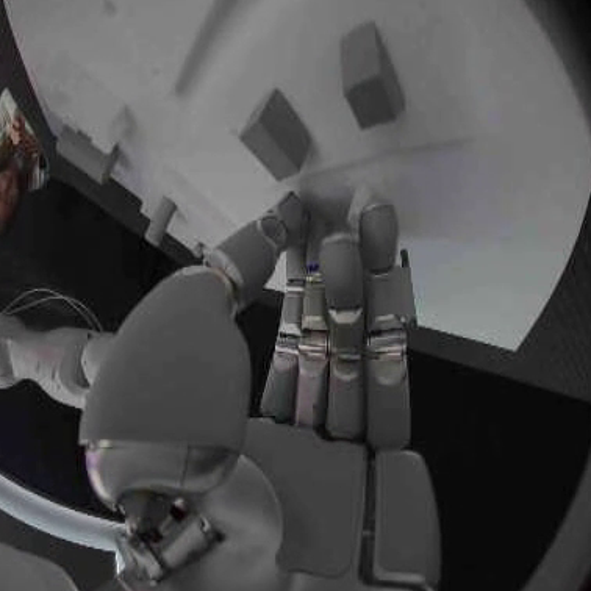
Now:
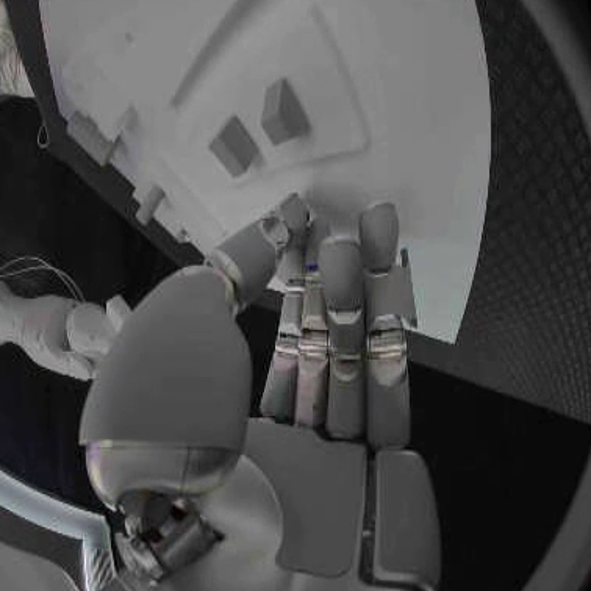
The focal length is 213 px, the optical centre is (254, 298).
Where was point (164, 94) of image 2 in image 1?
[166, 78]
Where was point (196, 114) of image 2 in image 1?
[211, 99]
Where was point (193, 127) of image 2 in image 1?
[207, 118]
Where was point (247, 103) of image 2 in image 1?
[294, 70]
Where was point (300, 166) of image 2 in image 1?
[366, 158]
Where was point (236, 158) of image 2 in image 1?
[283, 151]
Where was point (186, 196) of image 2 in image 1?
[203, 206]
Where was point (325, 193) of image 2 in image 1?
[396, 192]
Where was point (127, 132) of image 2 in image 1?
[125, 138]
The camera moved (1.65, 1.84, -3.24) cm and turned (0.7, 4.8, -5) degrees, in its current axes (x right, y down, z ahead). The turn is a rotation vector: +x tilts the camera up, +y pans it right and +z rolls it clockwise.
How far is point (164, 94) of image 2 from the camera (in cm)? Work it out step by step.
In image 1: (166, 78)
Lens distortion: too large to triangulate
Depth by eye ≈ 10.4 cm
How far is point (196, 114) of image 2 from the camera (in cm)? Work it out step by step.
In image 1: (211, 99)
Lens distortion: too large to triangulate
Depth by eye ≈ 11.4 cm
